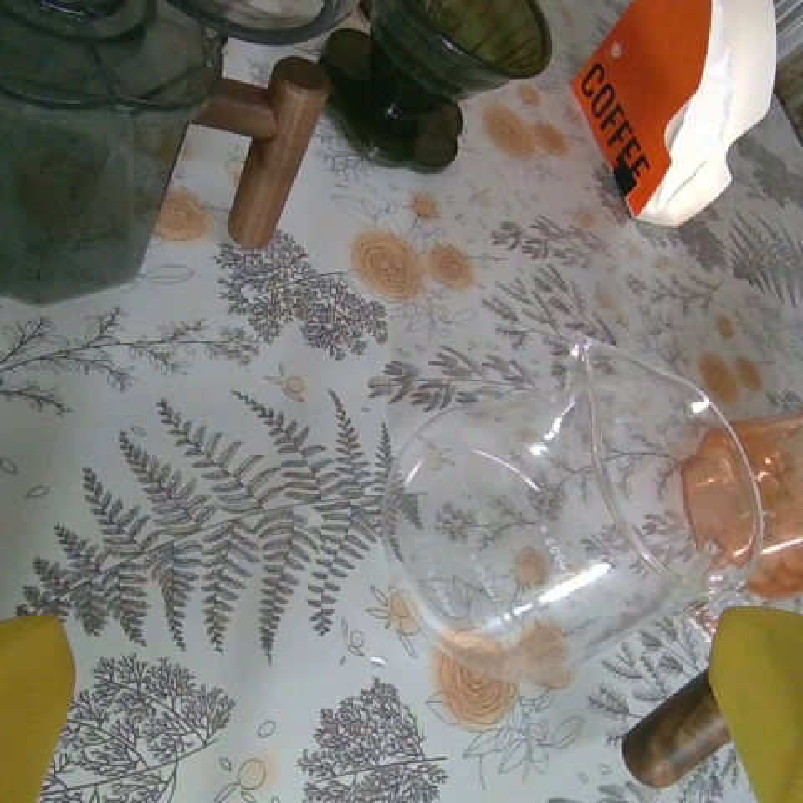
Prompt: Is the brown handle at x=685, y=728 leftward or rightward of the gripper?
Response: right

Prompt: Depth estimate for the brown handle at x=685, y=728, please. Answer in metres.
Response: 0.224 m

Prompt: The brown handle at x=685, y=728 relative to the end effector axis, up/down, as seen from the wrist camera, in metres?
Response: 0.128 m down

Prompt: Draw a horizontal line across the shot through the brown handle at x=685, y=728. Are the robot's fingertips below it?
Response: no

